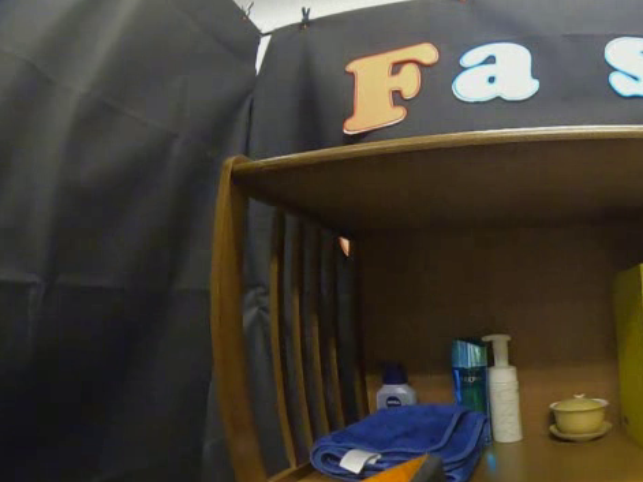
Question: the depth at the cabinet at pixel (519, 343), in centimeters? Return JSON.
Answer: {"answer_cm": 62.9}

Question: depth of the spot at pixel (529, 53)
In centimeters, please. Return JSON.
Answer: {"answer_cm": 107.1}

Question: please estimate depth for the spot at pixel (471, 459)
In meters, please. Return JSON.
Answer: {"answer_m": 0.443}

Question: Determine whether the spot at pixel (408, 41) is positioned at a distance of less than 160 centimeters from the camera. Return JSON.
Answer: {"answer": true}

